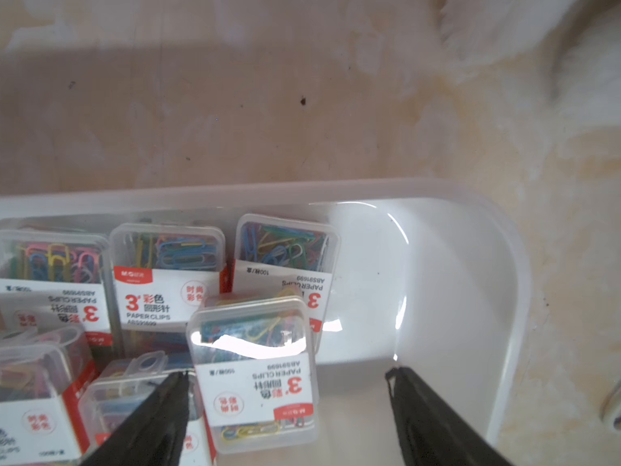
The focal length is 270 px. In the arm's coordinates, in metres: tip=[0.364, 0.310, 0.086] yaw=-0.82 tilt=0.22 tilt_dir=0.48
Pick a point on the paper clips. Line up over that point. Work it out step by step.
Paper clips: pixel (166, 272)
Going straight down, the gripper lands at: (286, 348)
Offset right in the picture ≈ -0.056 m
Offset up in the picture ≈ 0.026 m
Picture right, in the arm's axes = (cos(yaw), sin(yaw)) = (cos(-0.82), sin(-0.82)) = (0.682, -0.731)
Picture up, in the arm's axes = (-sin(yaw), cos(yaw)) = (0.731, 0.682)
Move = offset right · picture right + offset up · picture up = -0.056 · (0.682, -0.731) + 0.026 · (0.731, 0.682) = (-0.019, 0.059) m
Goal = tip + move = (0.364, 0.310) + (-0.019, 0.059) = (0.345, 0.369) m
Distance to move = √((-0.019)² + 0.059²) = 0.062 m
Lined up already (within 0.02 m)? 0.062 ≥ 0.02, so no
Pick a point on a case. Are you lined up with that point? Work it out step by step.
Case: pixel (254, 335)
Going straight down, the gripper lands at: (286, 348)
Offset right in the picture ≈ -0.014 m
Offset up in the picture ≈ 0.005 m
Picture right, in the arm's axes = (cos(yaw), sin(yaw)) = (cos(-0.82), sin(-0.82)) = (0.682, -0.731)
Picture up, in the arm's axes = (-sin(yaw), cos(yaw)) = (0.731, 0.682)
Move = offset right · picture right + offset up · picture up = -0.014 · (0.682, -0.731) + 0.005 · (0.731, 0.682) = (-0.006, 0.014) m
Goal = tip + move = (0.364, 0.310) + (-0.006, 0.014) = (0.358, 0.324) m
Distance to move = √((-0.006)² + 0.014²) = 0.015 m
Lined up (within 0.02 m)? 0.015 < 0.02, so yes
